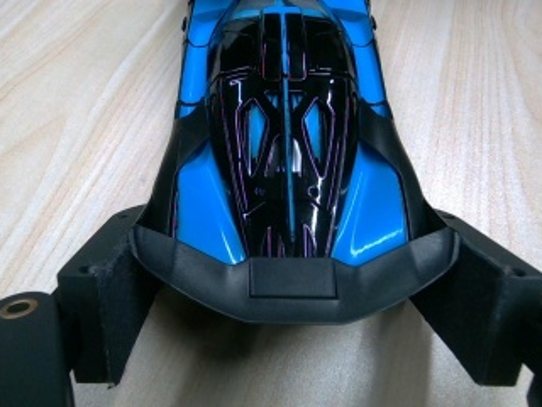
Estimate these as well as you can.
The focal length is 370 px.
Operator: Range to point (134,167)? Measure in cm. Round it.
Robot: 12 centimetres
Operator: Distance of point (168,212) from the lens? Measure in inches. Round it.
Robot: 3 inches
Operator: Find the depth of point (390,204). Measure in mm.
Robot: 76 millimetres
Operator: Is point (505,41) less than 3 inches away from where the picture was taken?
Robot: no
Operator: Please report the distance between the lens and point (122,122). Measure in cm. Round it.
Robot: 13 centimetres
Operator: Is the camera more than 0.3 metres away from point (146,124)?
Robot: no
